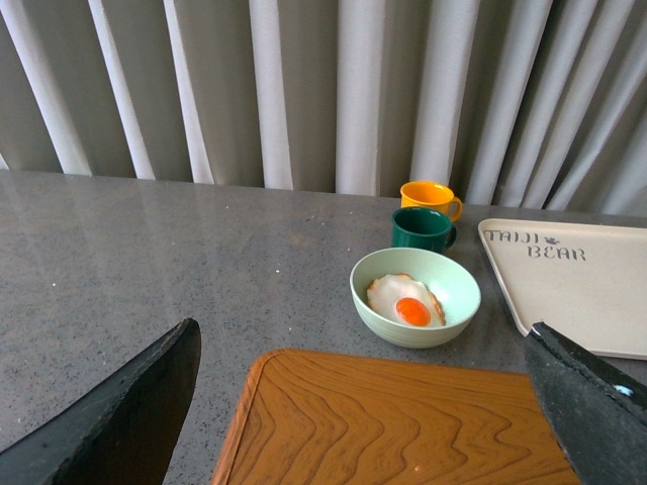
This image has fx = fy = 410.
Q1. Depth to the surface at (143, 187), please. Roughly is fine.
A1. That's 72 cm.

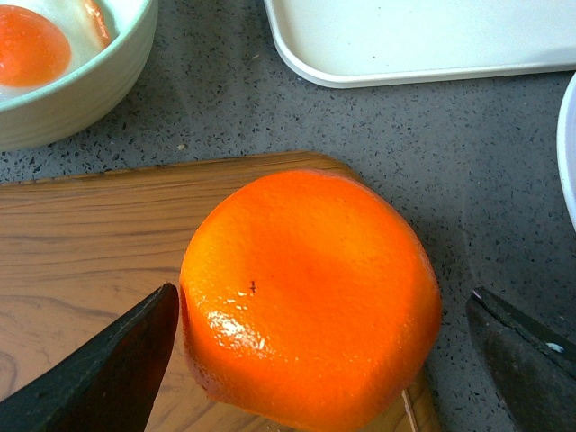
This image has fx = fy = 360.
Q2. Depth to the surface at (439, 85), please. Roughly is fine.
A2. That's 20 cm.

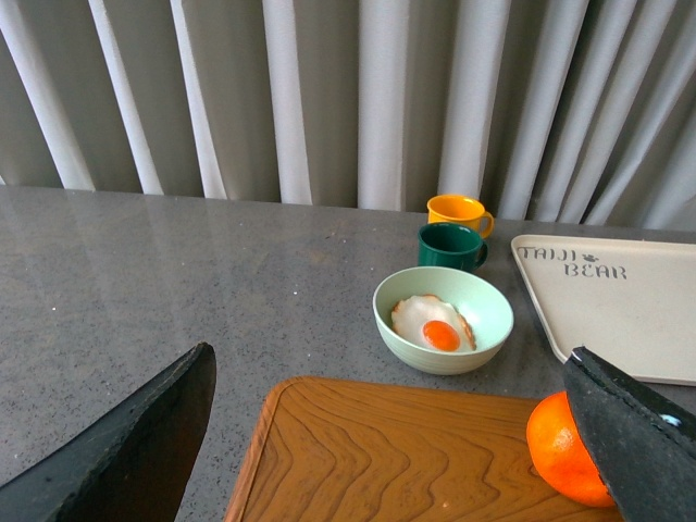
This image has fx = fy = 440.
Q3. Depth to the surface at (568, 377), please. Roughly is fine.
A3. That's 10 cm.

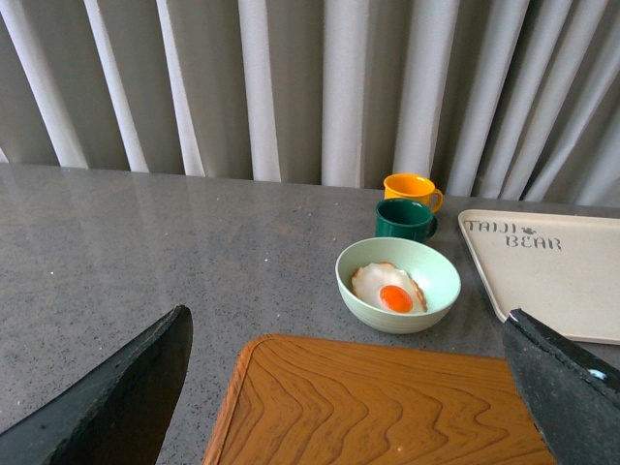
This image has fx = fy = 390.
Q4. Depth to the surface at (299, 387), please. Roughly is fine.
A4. That's 33 cm.

